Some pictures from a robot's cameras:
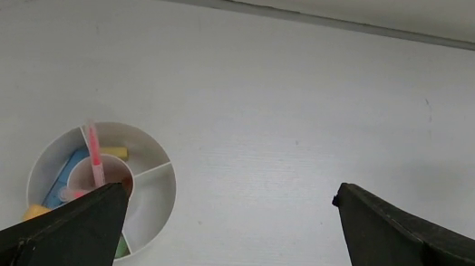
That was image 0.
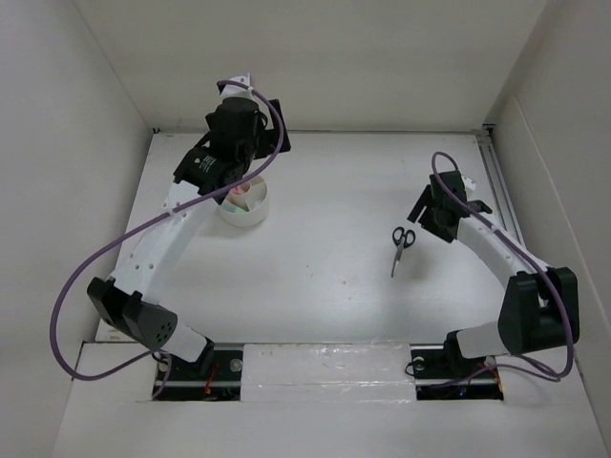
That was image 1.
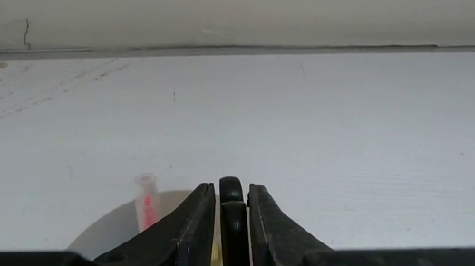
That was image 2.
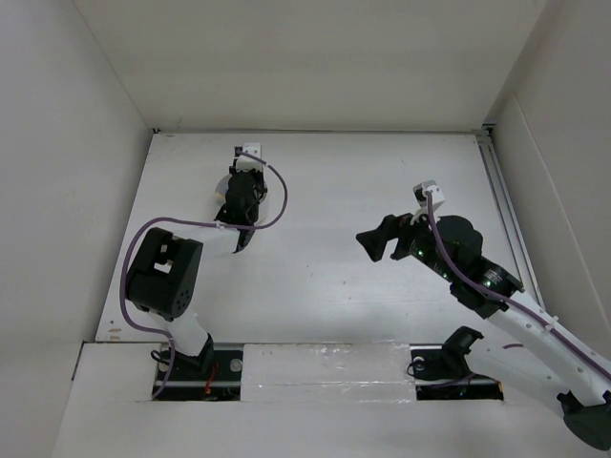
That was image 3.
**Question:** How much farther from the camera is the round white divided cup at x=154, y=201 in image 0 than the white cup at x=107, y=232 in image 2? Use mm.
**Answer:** 184

